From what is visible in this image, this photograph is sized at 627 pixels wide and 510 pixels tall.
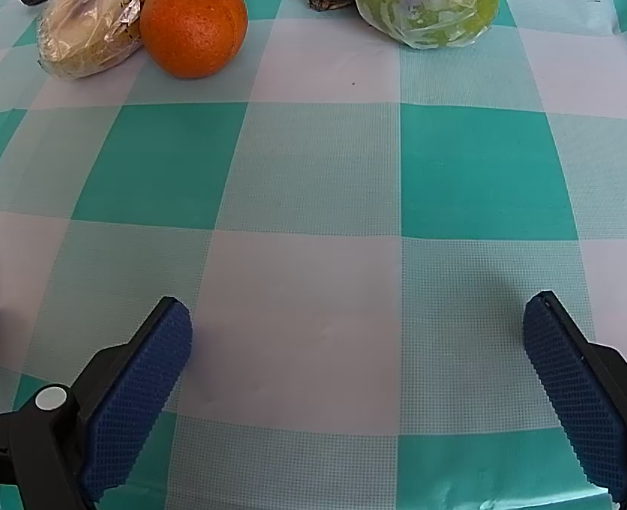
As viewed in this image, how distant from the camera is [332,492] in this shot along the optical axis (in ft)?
0.344

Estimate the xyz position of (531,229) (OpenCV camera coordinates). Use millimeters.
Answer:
(68, -7, 133)

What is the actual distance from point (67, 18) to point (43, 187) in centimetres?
7.9

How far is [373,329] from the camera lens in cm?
12.5

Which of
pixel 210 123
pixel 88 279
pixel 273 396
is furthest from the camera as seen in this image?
pixel 210 123

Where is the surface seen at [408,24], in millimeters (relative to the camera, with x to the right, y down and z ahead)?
(35, -85, 153)

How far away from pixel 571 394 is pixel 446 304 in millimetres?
48

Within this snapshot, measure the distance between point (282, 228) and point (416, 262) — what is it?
42 millimetres

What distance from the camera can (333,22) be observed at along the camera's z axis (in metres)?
0.192

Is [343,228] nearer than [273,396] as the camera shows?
No

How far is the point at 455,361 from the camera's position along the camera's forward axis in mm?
118

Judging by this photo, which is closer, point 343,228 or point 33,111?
point 343,228

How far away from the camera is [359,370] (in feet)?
0.392

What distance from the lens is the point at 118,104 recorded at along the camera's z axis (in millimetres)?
179

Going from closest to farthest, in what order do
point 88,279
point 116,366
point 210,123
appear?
point 116,366, point 88,279, point 210,123

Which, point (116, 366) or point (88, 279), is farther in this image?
point (88, 279)

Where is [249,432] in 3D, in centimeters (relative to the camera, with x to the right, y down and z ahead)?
(-1.7, 4.7, 11.4)

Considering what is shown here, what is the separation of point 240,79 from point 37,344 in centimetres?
12.8

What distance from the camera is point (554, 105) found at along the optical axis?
0.515 feet

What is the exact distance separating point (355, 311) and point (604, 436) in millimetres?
75

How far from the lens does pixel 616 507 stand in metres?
0.089

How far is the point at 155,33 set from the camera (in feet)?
0.520

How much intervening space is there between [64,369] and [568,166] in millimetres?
180
